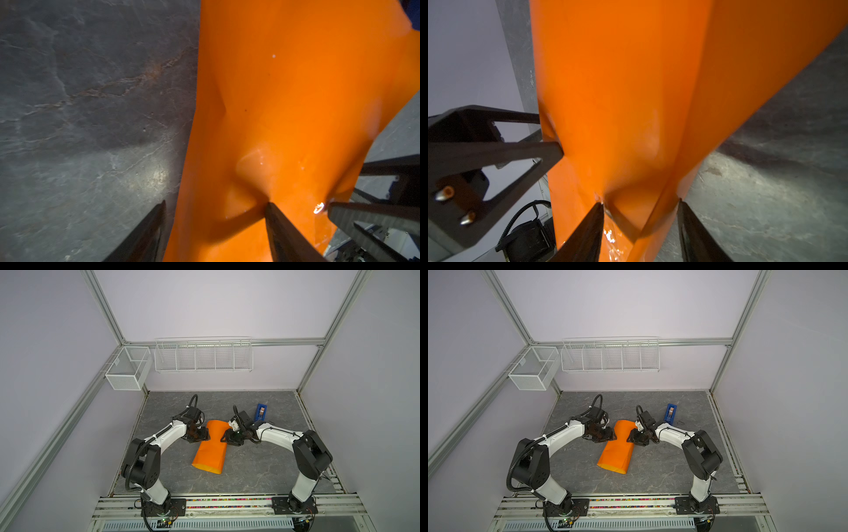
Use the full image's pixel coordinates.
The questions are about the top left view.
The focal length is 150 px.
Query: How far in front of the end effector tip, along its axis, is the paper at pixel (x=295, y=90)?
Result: 0.5 cm
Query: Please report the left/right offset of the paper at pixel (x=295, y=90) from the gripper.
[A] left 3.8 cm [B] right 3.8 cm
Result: B
